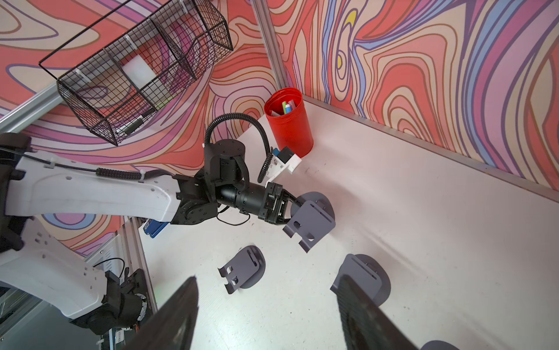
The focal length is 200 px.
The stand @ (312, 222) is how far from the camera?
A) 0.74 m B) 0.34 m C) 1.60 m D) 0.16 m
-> B)
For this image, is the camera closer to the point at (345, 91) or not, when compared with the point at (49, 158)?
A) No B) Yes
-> A)
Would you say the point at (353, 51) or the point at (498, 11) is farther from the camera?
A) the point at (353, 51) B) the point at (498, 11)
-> A)
